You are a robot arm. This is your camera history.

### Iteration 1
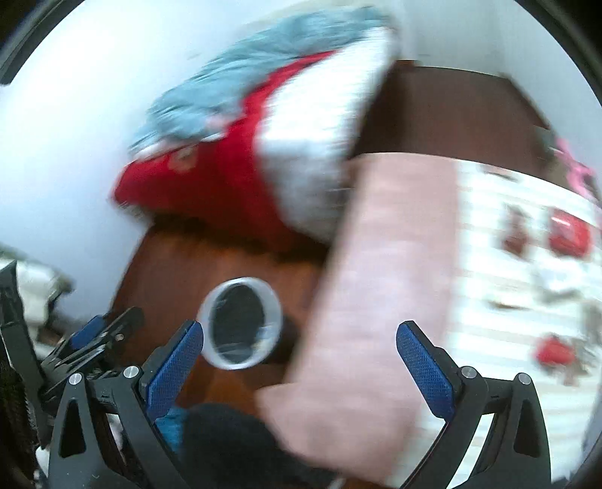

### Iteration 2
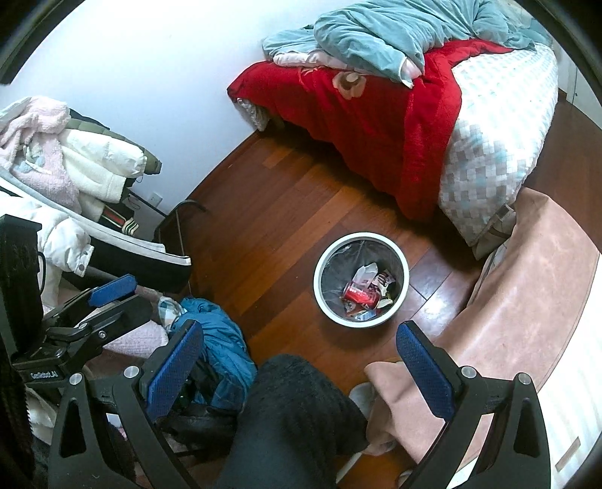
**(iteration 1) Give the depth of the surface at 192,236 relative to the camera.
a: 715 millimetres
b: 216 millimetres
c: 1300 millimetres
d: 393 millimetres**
c

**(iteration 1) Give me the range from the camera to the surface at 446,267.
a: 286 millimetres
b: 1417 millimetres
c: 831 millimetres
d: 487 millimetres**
a

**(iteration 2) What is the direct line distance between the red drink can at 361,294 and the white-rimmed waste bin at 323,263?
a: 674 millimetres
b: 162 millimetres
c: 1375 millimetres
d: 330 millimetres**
b

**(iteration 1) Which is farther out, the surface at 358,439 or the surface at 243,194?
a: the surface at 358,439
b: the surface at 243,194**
b

